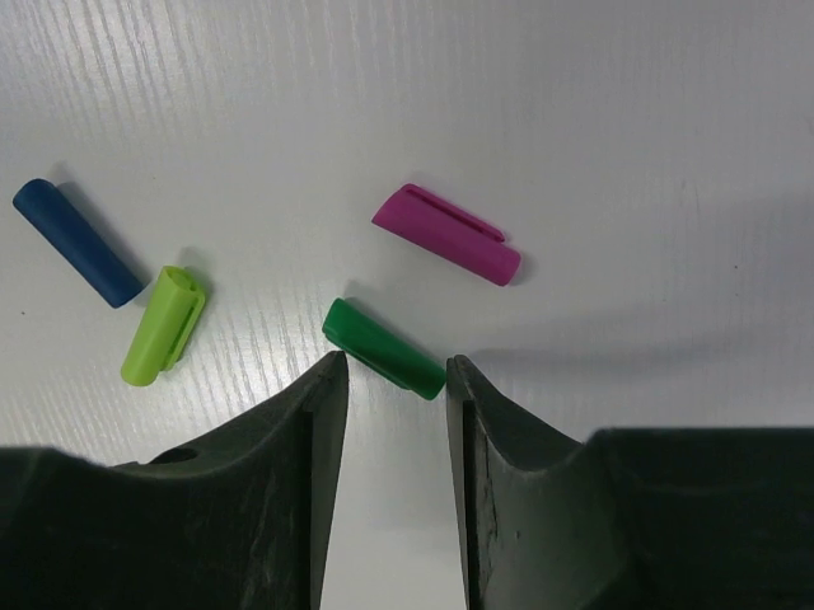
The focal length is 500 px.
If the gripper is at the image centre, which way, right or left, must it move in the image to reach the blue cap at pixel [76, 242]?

Left

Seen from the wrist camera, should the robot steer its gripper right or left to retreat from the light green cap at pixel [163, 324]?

Right

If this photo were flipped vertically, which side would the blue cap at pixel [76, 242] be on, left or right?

Left

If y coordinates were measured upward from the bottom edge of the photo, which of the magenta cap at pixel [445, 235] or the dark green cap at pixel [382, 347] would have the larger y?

The magenta cap

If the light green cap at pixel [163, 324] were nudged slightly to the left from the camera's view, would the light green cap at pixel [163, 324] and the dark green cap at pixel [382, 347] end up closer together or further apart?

Further apart

